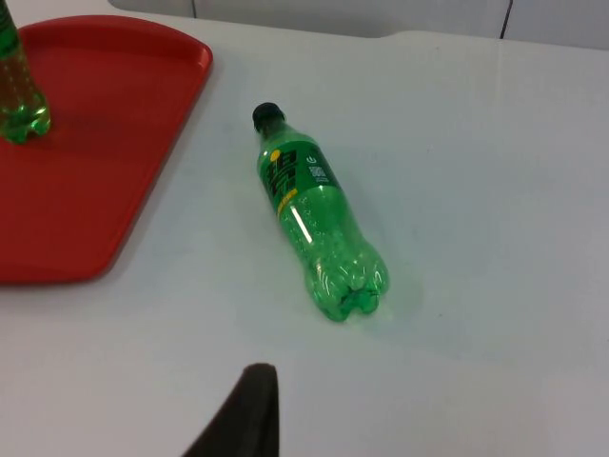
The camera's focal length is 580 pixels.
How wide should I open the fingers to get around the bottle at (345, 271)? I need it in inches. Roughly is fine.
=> ~2 inches
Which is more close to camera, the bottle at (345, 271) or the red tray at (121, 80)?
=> the bottle
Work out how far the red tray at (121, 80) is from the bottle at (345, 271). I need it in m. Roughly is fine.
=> ~0.39 metres
